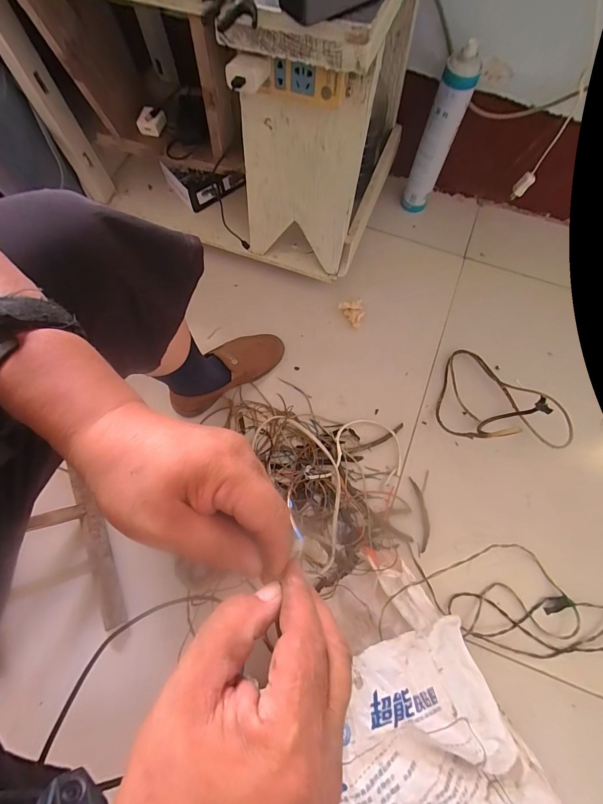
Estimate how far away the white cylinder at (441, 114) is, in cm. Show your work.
Endpoints: (474, 38), (411, 212)
Actual size ≈ 39.8 cm
Size in the image = √((474 - 411)² + (212 - 38)²) = 185 px
Focal length ≈ 340 px
Distance from the camera = focal length × actual size / size in the image = 340 × 39.8 / 185 = 73.1 cm
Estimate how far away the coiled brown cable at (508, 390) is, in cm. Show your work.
Endpoints: (439, 393), (574, 428)
Actual size ≈ 27.9 cm
Size in the image = √((574 - 439)² + (428 - 393)²) = 139 px
Distance from the camera = focal length × actual size / size in the image = 340 × 27.9 / 139 = 68.2 cm
